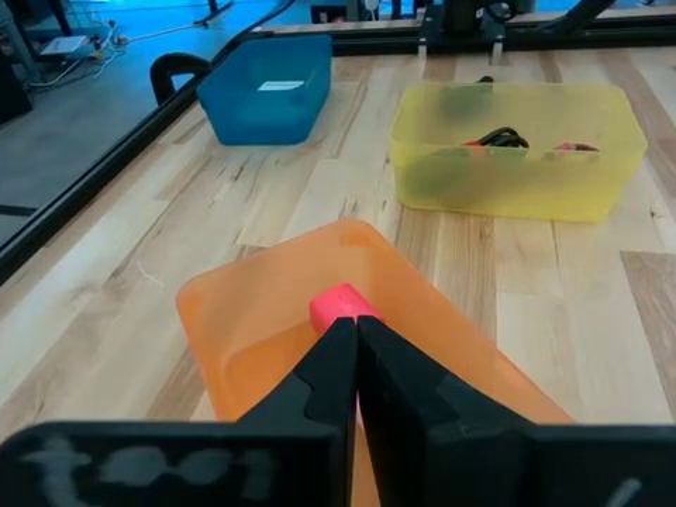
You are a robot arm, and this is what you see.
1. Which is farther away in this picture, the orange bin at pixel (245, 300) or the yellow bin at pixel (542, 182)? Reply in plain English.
Comparing how far the orange bin at pixel (245, 300) and the yellow bin at pixel (542, 182) are from the camera, the farther is the yellow bin.
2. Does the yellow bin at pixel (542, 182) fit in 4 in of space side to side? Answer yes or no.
no
